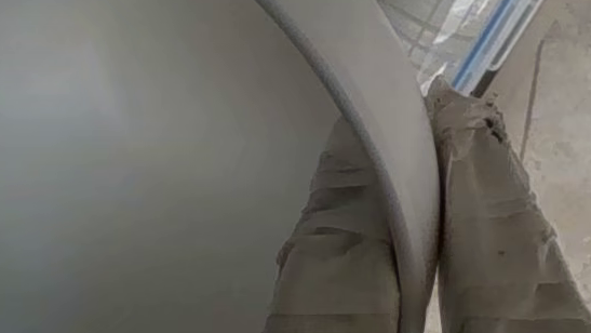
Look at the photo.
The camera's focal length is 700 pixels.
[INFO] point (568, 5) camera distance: 61.3 cm.
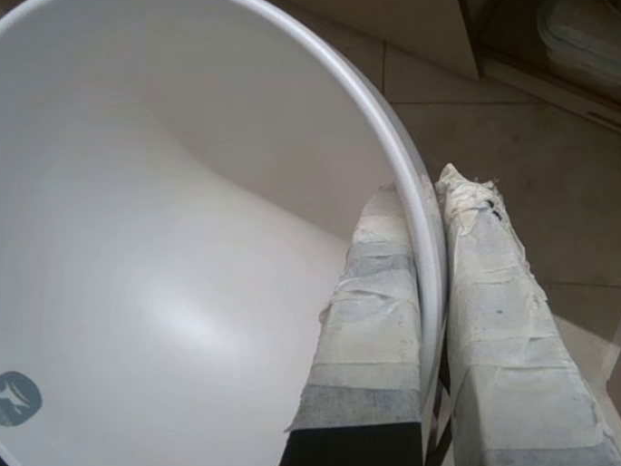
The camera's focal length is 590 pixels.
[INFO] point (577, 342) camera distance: 102.8 cm.
